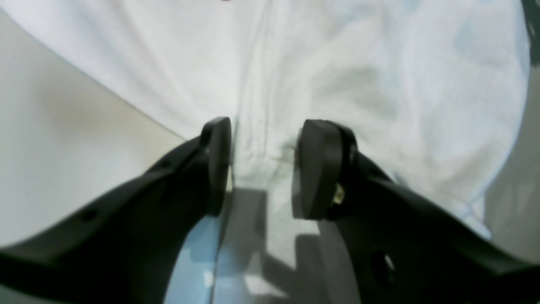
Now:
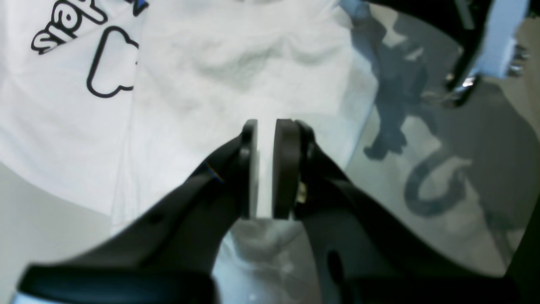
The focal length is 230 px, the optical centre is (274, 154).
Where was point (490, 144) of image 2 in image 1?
out of view
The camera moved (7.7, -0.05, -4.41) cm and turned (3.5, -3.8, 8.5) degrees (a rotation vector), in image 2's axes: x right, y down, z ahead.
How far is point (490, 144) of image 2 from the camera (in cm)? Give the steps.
In image 1: out of view, so can't triangulate
Depth ≈ 21.4 cm
